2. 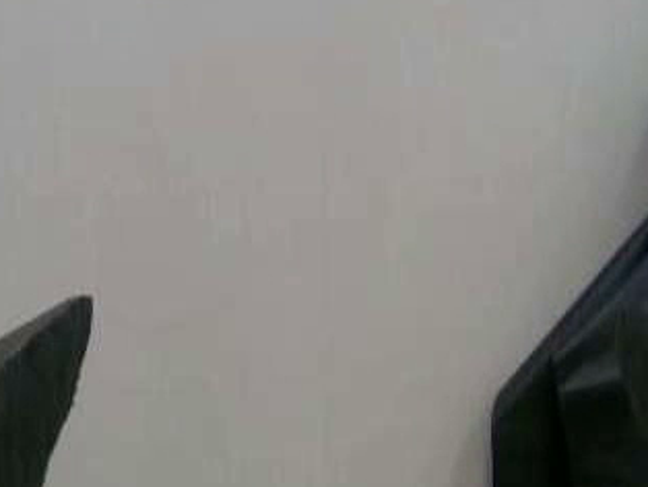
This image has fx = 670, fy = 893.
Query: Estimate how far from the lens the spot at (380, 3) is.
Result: The depth is 17.1 inches.
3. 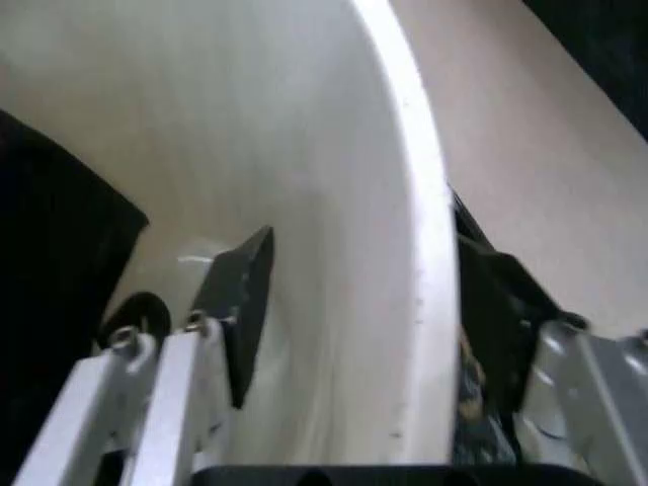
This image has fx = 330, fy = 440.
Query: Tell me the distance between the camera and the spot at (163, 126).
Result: Looks like 8.2 inches.
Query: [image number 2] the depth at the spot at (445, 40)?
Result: That's 17.2 inches.
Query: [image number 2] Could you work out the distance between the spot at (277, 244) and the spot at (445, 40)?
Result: It comes to 5.7 inches.
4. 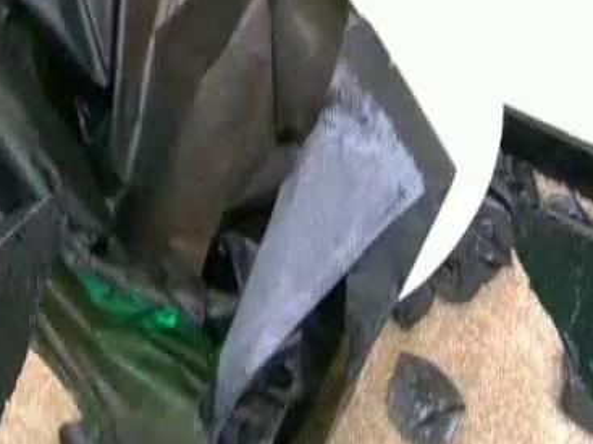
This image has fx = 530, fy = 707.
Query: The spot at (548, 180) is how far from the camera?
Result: Looks like 24.0 inches.
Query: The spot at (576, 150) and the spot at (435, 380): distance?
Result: Around 10.0 inches, point to point.
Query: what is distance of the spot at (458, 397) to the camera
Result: Maybe 18.9 inches.
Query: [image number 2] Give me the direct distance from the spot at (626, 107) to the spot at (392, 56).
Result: It's about 6.0 inches.
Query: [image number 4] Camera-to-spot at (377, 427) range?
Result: Looks like 18.1 inches.
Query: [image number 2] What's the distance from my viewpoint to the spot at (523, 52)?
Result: Roughly 17.3 inches.
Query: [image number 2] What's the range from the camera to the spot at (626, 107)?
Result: It's 17.4 inches away.
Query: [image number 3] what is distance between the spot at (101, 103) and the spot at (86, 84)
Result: Approximately 0.4 inches.
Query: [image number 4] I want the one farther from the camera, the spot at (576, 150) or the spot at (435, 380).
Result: My answer is the spot at (576, 150).
